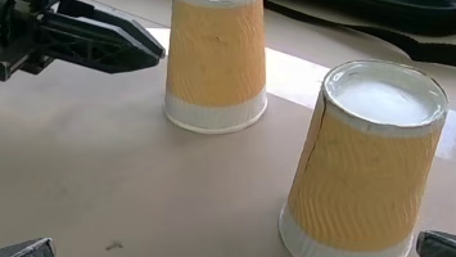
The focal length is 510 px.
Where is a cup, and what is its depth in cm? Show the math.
Position in the image: (347, 219)
Opposite edges: (303, 151), (424, 189)
Size in the image = √((424 - 303)² + (189 - 151)²) = 127 px
True size ≈ 5.7 cm
Depth = focal length × true size / size in the image = 510 × 5.7 / 127 = 22.9 cm
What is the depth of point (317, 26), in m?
0.445
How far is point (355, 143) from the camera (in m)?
0.209
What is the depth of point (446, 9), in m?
0.411
